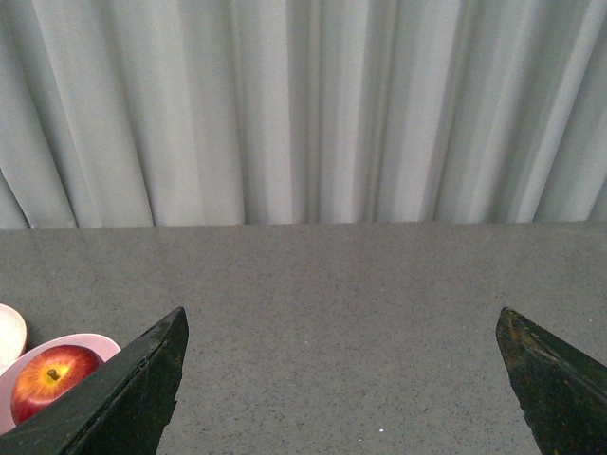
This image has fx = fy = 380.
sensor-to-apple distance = 0.323 m
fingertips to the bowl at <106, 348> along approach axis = 0.215 m
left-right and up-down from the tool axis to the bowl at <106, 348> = Left: 0.225 m, down: 0.246 m
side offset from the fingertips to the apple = Left: 0.219 m
